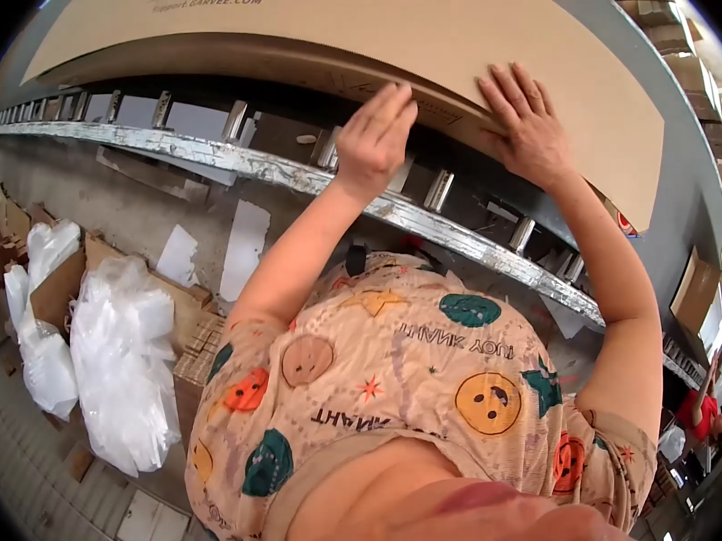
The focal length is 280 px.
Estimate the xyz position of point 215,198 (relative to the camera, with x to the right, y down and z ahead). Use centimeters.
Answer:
(-71.2, -36.0, 120.1)

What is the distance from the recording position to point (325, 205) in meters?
0.317

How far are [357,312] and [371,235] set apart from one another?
106.4 centimetres

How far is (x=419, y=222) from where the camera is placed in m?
0.485

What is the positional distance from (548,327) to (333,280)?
68.18 inches

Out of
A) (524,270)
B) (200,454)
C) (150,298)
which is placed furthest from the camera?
(150,298)

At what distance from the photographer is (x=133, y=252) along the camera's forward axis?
1.336 meters

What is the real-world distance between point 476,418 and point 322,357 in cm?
11.5

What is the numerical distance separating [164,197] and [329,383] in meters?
1.536

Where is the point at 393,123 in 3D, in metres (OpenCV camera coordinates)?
(0.033, -0.152, 0.256)

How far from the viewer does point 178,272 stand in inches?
53.50

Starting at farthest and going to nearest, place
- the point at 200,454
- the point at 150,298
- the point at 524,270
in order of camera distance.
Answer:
1. the point at 150,298
2. the point at 524,270
3. the point at 200,454

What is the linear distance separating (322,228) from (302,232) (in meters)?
0.025

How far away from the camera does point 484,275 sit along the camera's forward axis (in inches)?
54.64

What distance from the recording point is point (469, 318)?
0.694 ft

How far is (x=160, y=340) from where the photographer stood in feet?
4.103

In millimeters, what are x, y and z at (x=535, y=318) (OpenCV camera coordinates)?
(1114, 299, 1507)

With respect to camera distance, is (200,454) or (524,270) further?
(524,270)

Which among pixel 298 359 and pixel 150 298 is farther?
pixel 150 298

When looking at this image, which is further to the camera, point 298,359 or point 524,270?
point 524,270

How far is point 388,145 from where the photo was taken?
0.259 meters

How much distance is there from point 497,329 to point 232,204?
1.302m

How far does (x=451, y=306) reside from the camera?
22.9 cm
